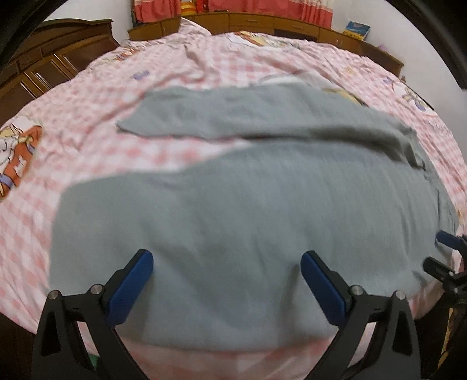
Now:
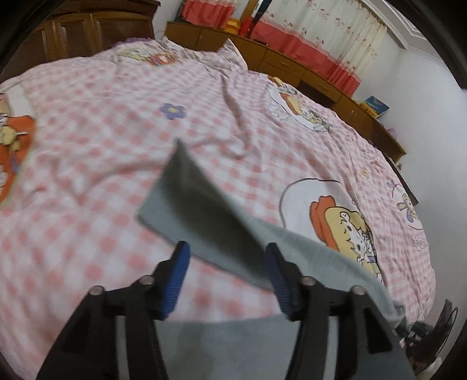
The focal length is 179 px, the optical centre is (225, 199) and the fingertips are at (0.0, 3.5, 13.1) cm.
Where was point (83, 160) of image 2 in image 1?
[78, 126]
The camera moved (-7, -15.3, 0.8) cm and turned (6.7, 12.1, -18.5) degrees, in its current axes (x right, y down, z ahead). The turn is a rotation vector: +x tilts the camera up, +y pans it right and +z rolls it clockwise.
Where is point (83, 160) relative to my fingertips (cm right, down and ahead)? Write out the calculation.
Match in image 1: (78, 126)
Lens distortion: too large to triangulate
Depth ≈ 19.0 cm
Right of the camera ≈ -20.3 cm
Down from the camera ≈ -5.5 cm
From the fingertips = (right, down, depth) − fingertips = (-20.3, -5.5, 19.0) − (0.0, 3.5, 13.1) = (-20.3, -9.0, 5.9) cm
Between the fingers? no
